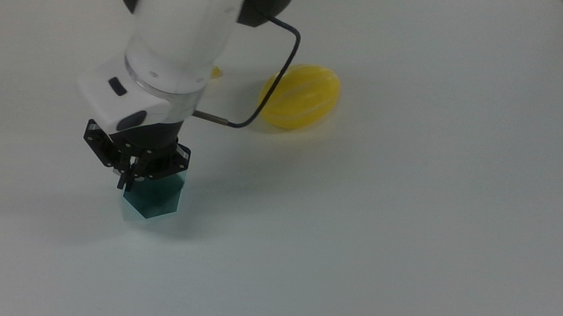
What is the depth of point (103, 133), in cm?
69.6
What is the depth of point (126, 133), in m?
0.647
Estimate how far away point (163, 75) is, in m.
0.560
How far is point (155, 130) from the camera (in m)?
0.633
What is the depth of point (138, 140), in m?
0.648
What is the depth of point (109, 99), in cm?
57.2
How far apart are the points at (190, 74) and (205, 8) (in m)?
0.080
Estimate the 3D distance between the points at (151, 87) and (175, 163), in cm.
15.8
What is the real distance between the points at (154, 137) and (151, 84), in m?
0.082
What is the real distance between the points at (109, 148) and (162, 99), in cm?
17.9
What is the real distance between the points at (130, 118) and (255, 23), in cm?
17.7
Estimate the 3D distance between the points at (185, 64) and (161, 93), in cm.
4.3
